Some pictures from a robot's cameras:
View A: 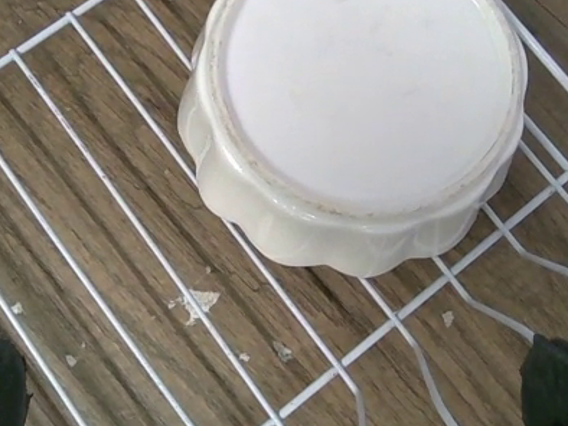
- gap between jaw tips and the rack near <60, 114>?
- 0.180 metres
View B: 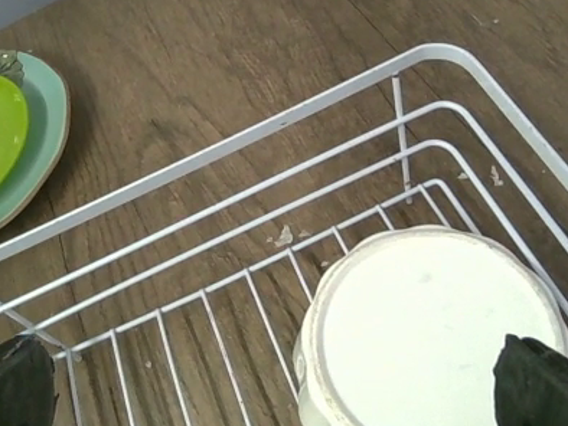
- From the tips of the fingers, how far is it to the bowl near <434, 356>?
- 0.180 metres
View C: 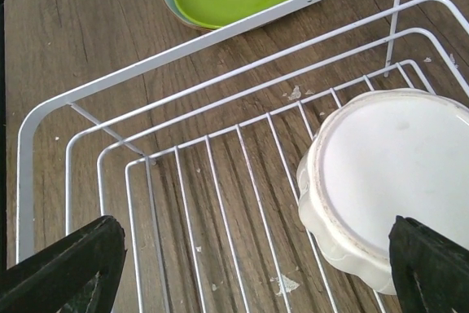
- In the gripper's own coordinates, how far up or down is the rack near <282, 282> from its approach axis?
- down by 0.137 metres
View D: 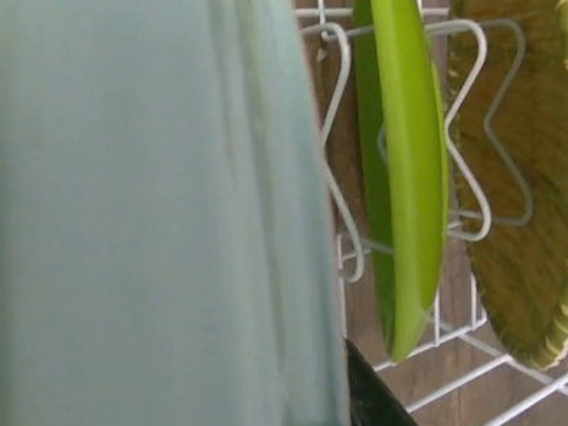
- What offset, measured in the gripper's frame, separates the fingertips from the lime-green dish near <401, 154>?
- right by 0.031 metres / up by 0.016 metres / forward by 0.056 metres
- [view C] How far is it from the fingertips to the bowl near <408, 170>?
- 0.137 metres
